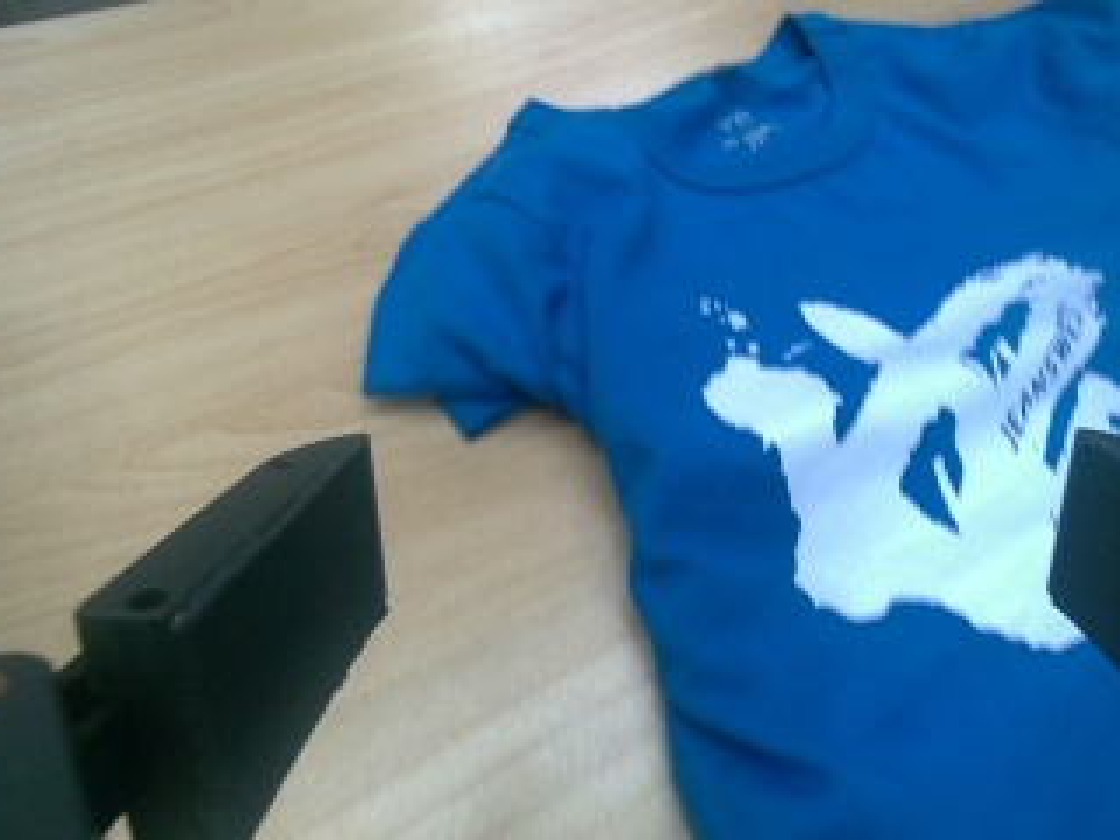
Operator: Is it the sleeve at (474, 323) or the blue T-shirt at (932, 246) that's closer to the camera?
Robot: I'd say the sleeve.
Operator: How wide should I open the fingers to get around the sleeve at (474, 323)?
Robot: About 2 inches.
